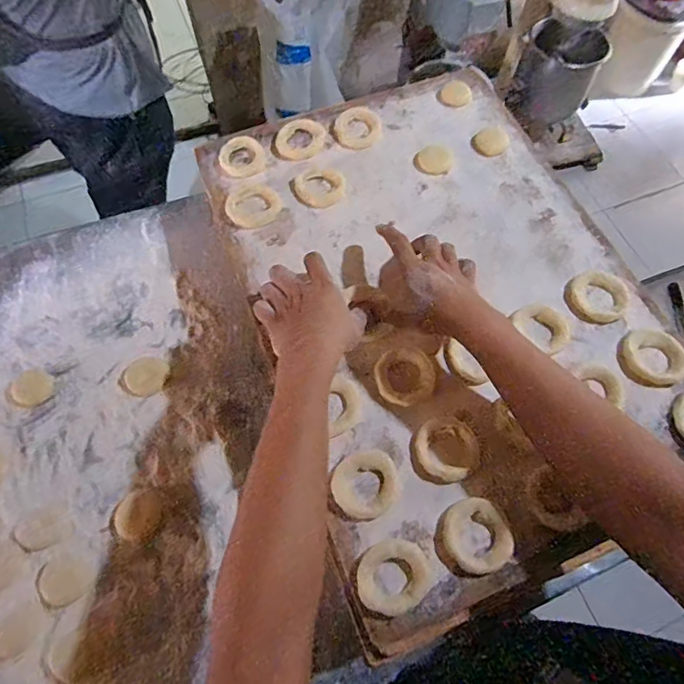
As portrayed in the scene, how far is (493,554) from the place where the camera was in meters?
0.451

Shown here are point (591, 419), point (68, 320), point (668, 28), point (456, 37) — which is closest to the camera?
point (591, 419)

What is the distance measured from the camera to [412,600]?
43.8cm

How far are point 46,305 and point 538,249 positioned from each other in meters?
0.622

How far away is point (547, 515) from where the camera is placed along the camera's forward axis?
0.454 m

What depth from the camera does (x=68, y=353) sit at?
63.6 cm

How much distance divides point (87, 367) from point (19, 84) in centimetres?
64.7

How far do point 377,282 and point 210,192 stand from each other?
24.5 centimetres

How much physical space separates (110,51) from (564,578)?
1045 millimetres

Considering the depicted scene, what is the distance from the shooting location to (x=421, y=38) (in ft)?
5.147

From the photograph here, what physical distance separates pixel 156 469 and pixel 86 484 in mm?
73

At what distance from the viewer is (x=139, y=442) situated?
585 mm

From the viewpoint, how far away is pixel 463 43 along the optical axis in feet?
4.810

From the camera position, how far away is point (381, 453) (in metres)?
0.489

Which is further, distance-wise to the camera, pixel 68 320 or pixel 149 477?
pixel 68 320

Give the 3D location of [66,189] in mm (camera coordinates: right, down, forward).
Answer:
(-1086, -605, 1993)

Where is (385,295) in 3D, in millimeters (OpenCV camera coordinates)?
(49, -52, 552)

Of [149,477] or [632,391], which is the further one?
[149,477]

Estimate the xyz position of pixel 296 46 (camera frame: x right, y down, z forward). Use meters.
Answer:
(-0.134, -0.871, 1.438)

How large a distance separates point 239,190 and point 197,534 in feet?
1.306

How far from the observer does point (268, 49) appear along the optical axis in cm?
142.3

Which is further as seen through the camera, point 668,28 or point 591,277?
point 668,28

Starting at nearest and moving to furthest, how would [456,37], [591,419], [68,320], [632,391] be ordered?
1. [591,419]
2. [632,391]
3. [68,320]
4. [456,37]
